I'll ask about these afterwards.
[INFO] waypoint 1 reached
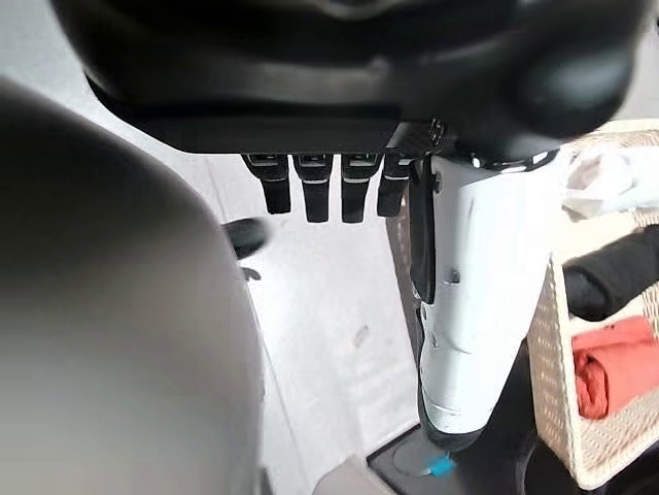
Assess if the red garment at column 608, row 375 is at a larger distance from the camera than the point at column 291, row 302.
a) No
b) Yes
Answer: a)
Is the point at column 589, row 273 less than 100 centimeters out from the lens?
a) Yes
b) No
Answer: a)
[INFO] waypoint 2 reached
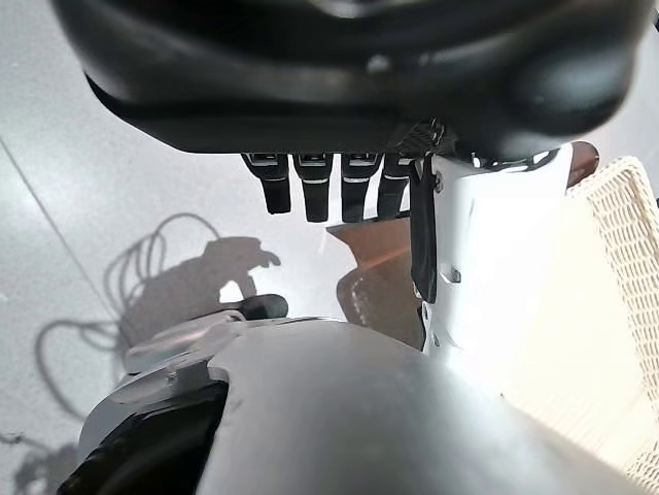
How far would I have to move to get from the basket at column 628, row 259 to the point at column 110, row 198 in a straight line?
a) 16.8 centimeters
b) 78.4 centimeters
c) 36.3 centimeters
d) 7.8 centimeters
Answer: b)
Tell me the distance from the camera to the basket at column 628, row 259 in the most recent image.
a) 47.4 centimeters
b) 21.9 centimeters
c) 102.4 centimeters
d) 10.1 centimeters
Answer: a)
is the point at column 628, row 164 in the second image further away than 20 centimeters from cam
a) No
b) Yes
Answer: b)
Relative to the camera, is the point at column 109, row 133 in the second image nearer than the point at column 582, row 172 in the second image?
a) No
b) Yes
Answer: a)
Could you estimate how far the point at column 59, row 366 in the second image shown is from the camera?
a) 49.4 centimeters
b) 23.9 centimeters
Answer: a)
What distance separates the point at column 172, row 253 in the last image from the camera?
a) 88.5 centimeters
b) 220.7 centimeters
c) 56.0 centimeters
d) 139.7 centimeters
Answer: c)
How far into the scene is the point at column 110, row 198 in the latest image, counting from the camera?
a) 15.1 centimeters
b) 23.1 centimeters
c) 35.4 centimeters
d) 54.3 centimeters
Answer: d)
